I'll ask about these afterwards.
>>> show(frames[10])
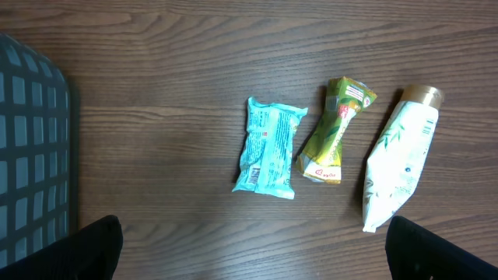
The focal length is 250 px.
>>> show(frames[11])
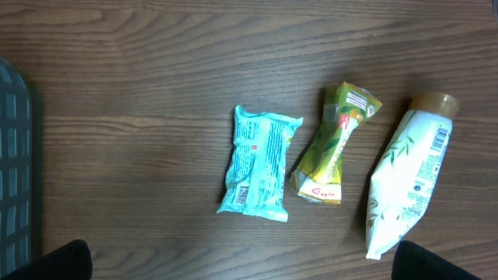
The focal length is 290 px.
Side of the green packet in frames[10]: right.
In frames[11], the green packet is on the right.
